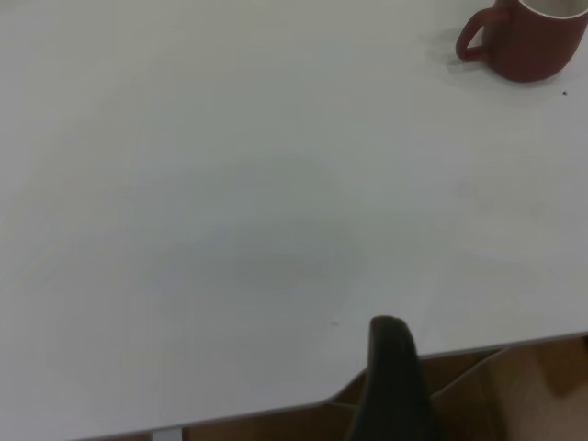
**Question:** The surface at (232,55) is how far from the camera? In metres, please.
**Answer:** 0.608 metres

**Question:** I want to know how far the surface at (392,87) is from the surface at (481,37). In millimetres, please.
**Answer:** 115 millimetres

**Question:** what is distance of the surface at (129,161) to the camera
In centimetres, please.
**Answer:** 54.8 centimetres

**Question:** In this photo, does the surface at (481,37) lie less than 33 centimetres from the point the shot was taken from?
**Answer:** no

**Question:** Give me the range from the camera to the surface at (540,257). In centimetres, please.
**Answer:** 50.3 centimetres

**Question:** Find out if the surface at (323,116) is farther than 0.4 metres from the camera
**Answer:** yes

